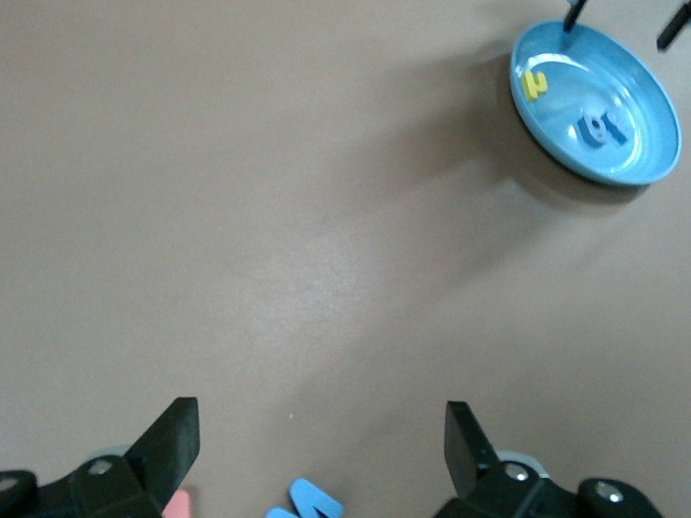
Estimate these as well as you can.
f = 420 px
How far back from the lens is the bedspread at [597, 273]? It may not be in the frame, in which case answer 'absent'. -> absent
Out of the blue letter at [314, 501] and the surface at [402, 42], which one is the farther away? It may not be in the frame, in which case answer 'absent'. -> the surface at [402, 42]
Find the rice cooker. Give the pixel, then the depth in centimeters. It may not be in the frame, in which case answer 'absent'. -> absent
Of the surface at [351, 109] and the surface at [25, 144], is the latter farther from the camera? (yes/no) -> no
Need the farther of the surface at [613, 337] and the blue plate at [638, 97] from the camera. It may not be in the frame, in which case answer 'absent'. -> the blue plate at [638, 97]
